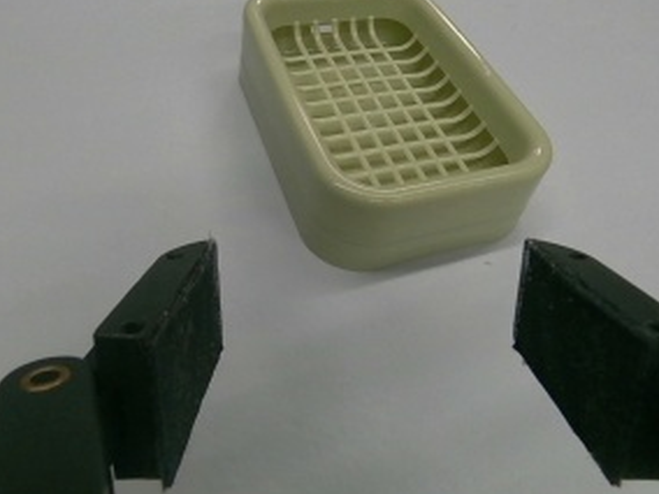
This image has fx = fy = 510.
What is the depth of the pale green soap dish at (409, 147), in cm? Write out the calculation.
True span ≈ 8.9 cm
Edge pixels: (269, 158), (492, 72)
Apparent span = √((492 − 269)² + (158 − 72)²) = 239 px
Depth = focal length × true span / apparent span = 510 × 8.9 / 239 = 19.0 cm
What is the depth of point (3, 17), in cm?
22.8
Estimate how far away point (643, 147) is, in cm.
22.3
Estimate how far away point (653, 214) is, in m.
0.199
